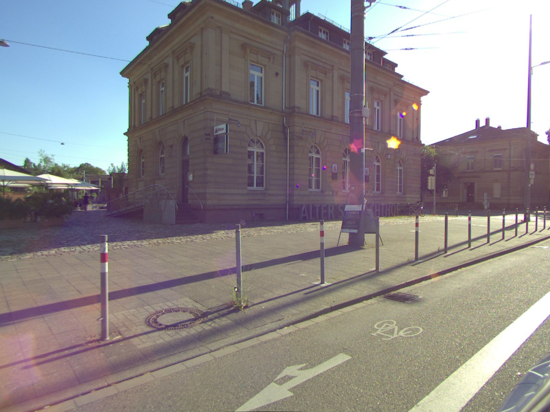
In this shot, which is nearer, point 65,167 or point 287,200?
point 287,200

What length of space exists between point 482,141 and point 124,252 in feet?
181

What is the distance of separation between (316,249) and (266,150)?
1012 cm

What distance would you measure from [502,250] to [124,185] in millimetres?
25288

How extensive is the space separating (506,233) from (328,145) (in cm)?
1032

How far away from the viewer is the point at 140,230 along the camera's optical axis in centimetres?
1302

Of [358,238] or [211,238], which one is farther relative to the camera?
[211,238]

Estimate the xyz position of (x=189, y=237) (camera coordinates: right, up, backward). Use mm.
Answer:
(-2837, -1016, -11291)

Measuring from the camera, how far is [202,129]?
16.4m

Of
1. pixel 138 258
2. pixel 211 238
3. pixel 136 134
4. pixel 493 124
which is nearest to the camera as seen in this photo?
pixel 138 258

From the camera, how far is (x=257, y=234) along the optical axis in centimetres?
1239

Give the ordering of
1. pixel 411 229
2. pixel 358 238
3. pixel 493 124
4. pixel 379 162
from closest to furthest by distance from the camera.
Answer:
pixel 358 238 < pixel 411 229 < pixel 379 162 < pixel 493 124

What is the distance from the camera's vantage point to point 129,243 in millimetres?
10010

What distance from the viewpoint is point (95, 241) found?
10.2 m

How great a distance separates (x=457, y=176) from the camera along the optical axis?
53.4 metres

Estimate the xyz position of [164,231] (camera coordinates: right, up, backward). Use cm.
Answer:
(-416, -93, -1269)

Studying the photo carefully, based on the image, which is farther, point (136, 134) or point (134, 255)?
point (136, 134)

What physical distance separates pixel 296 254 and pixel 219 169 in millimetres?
8968

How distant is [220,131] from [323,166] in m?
7.65

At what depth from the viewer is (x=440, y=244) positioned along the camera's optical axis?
35.7 feet

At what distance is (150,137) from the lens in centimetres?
2155

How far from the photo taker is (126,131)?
24.5 m

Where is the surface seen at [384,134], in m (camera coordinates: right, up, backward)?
(7.88, 5.00, -24.80)
